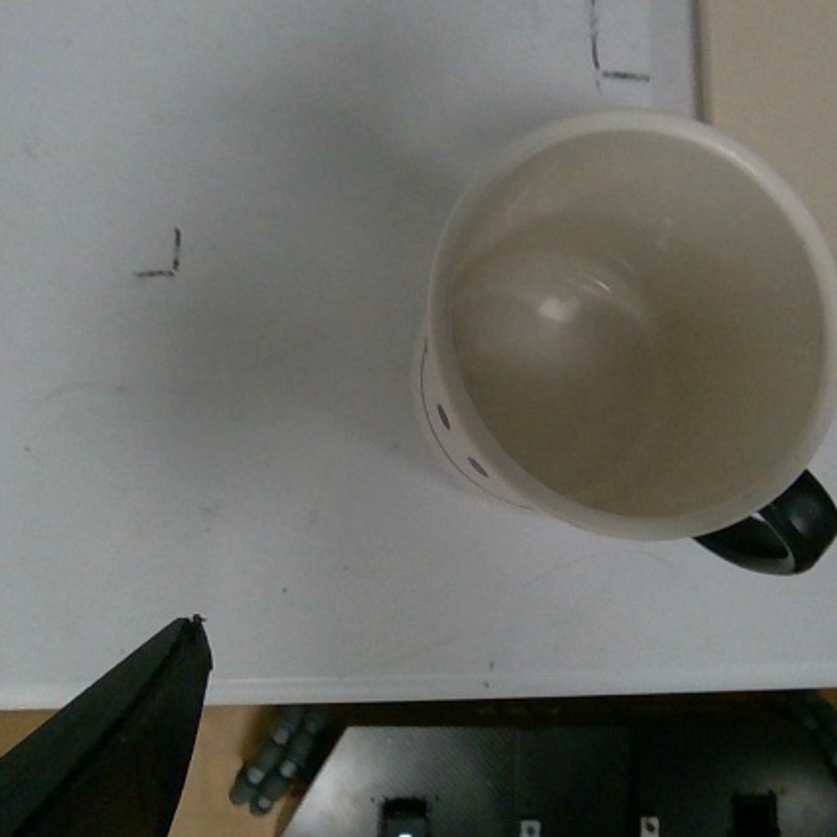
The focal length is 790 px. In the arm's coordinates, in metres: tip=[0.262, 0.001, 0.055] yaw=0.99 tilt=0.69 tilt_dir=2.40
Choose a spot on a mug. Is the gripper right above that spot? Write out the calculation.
Mug: at (634, 334)
Where the gripper would land: (400, 585)
Gap right in the picture ≈ 0.074 m
Gap up in the picture ≈ 0.082 m
Picture right, in the arm's axes = (cos(yaw), sin(yaw)) = (cos(0.99), sin(0.99)) = (0.549, 0.836)
Picture up, in the arm's axes = (-sin(yaw), cos(yaw)) = (-0.836, 0.549)
Move = gap right × picture right + gap up × picture up = 0.074 × (0.549, 0.836) + 0.082 × (-0.836, 0.549) = (-0.028, 0.107) m
Target = tip + move = (0.262, 0.001) + (-0.028, 0.107) = (0.234, 0.108) m
Length of the move = √((-0.028)² + 0.107²) = 0.111 m
Lined up (within 0.02 m)? 0.111 ≥ 0.02, so no
